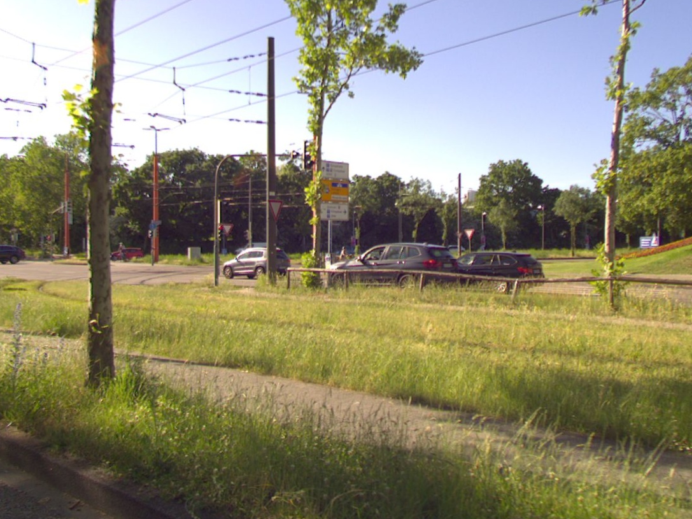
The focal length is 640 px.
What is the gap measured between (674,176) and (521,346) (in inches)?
1148

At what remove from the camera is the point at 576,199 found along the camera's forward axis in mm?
69323

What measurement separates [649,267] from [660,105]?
938 centimetres

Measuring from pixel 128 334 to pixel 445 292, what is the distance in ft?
30.8

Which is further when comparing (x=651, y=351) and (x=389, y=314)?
(x=389, y=314)

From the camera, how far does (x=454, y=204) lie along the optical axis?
76296mm

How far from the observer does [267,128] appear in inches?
838

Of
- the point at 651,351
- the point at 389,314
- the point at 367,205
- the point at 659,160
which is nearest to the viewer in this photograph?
the point at 651,351

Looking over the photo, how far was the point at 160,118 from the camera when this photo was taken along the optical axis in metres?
18.9

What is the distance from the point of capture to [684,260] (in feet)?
123

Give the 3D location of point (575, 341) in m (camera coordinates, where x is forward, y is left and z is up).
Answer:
(9.15, -3.24, -1.12)

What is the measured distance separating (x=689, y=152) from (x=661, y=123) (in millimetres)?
3443

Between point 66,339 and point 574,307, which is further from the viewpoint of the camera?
point 574,307

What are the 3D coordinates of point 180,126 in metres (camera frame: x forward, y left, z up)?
(19.47, 5.16, 4.04)

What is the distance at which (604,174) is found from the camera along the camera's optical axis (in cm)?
1429

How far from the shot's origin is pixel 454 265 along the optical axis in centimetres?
1976

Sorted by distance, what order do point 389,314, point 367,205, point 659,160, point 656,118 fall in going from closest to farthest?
point 389,314 < point 659,160 < point 656,118 < point 367,205

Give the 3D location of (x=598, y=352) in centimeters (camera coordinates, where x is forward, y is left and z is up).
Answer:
(840, -326, -116)

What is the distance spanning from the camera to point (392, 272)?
1724cm

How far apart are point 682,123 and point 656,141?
153cm

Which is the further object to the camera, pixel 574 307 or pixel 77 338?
pixel 574 307

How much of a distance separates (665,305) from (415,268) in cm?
765

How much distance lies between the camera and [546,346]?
8783mm
